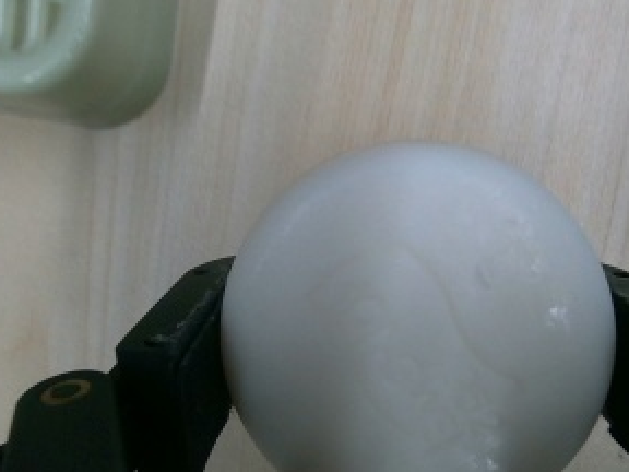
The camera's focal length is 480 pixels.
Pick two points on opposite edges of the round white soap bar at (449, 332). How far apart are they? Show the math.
Real size ≈ 6.1 cm
Edge pixels: (223, 332), (612, 332)
Size in the image = 612 − 223 = 389 px
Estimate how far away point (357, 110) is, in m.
0.13
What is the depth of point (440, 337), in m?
0.07
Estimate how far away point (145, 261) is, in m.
0.14
